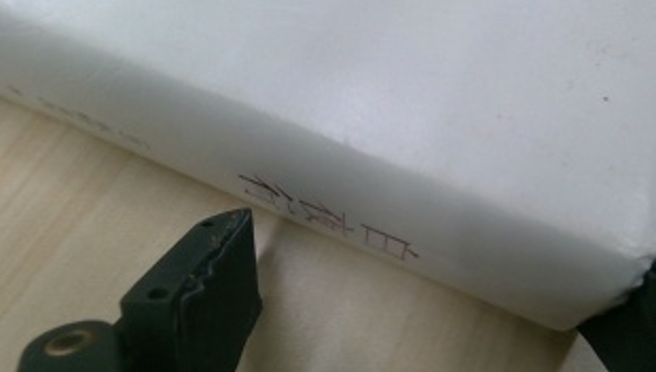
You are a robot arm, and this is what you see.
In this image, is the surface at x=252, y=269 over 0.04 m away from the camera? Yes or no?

yes

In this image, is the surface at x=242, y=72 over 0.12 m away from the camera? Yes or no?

no

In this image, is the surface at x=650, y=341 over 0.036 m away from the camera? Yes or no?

yes

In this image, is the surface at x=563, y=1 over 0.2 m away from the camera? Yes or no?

no

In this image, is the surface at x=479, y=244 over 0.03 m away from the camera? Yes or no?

yes

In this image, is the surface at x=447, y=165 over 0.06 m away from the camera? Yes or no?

yes

